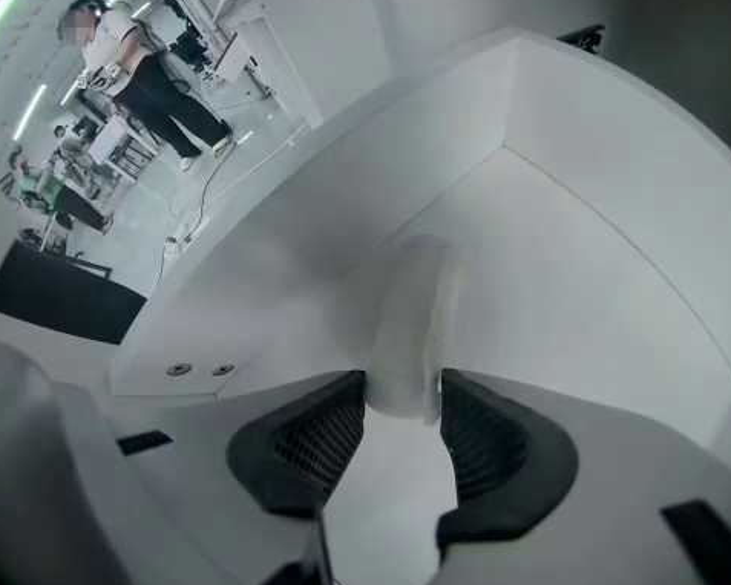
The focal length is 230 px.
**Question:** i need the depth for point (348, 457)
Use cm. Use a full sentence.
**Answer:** From the viewpoint of this photo, point (348, 457) is 10.2 cm away.

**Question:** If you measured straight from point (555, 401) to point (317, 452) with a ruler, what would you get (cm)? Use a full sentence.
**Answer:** Point (555, 401) and point (317, 452) are 8.7 cm apart.

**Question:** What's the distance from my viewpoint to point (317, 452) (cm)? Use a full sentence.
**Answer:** From the lens, point (317, 452) is about 8.1 cm away.

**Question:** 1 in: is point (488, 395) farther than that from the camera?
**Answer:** Yes.

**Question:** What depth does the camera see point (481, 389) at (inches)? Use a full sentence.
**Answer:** The distance from the camera to point (481, 389) is 3.2 in.

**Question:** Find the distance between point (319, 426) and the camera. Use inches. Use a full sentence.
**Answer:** Point (319, 426) sits 3.2 in from the camera.

